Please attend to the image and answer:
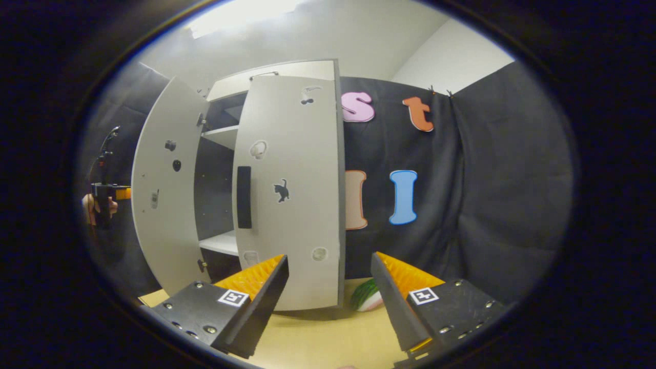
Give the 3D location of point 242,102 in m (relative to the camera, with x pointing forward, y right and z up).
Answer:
(0.515, -0.354, 0.400)

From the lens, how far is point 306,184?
409mm

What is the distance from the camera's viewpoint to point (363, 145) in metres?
0.805

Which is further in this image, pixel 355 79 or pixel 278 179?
pixel 355 79

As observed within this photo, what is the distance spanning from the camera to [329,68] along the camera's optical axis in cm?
44.4

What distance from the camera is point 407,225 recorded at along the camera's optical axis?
2.681 feet

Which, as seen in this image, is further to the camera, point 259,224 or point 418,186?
point 418,186

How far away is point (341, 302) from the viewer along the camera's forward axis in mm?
408

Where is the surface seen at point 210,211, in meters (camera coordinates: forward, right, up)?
(0.529, -0.476, -0.107)

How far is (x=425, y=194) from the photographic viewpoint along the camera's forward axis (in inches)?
32.23

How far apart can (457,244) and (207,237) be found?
138.1 cm

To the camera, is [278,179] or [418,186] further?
[418,186]

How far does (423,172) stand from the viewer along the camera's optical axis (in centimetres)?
81.5

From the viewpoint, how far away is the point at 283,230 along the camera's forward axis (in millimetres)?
396

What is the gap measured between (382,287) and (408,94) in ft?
3.837

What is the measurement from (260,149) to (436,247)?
1109mm

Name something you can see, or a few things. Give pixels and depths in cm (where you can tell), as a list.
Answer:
- table [328, 339]
- cabinet [277, 72]: 44.2 cm

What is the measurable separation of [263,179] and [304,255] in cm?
25.1
